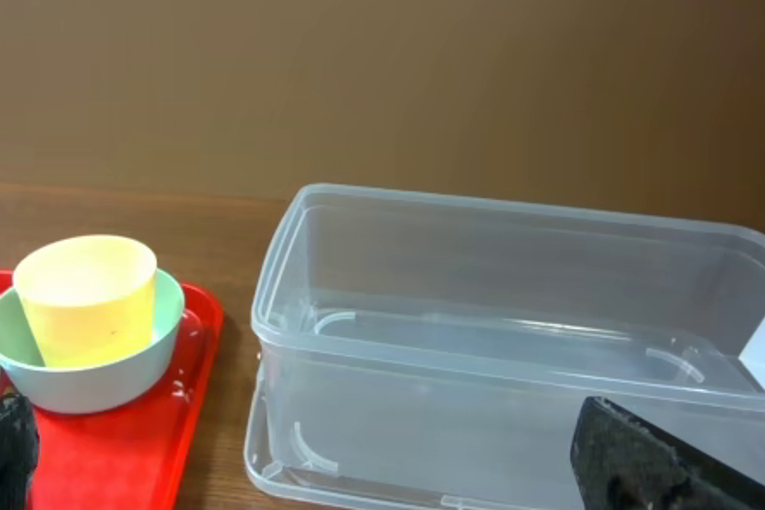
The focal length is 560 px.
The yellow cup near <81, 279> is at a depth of 32.0cm.
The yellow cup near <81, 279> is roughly 6.8cm across.
